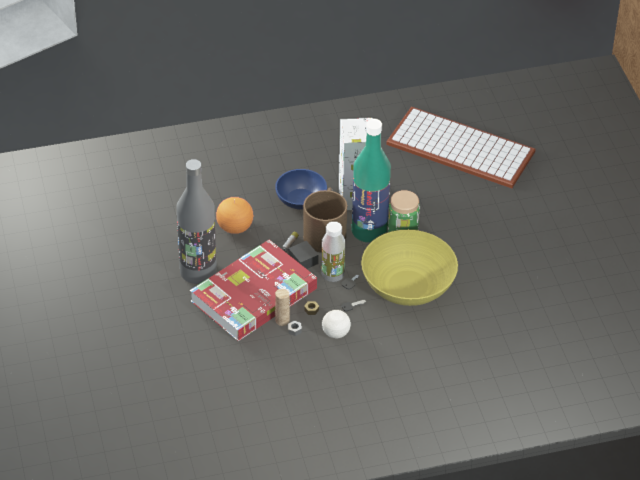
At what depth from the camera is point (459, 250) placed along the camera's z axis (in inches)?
162.45

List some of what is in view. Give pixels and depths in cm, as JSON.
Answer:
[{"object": "bottle", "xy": [371, 187], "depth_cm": 402.4}, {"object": "keyboard", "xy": [461, 147], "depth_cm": 432.4}]

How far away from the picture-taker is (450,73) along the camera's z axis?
18.715ft

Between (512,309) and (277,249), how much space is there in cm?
49.9

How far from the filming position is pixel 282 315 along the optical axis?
3.948m

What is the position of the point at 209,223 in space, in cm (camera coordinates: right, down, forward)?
(-22.1, -3.3, 394.3)

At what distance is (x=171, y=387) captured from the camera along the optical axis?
3854 millimetres

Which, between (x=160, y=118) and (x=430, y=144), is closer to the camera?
(x=430, y=144)

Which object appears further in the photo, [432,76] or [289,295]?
[432,76]

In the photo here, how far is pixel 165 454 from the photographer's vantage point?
12.264ft

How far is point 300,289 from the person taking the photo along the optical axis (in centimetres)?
400.1

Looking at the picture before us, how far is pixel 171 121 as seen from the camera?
5.545 metres

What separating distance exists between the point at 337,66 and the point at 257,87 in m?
0.249

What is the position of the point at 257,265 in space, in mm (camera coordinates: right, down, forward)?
(-128, 52, 4043)

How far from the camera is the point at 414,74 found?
5699mm

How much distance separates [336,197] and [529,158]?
0.475 meters

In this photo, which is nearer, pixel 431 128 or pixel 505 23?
pixel 431 128

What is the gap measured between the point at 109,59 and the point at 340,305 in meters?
1.951
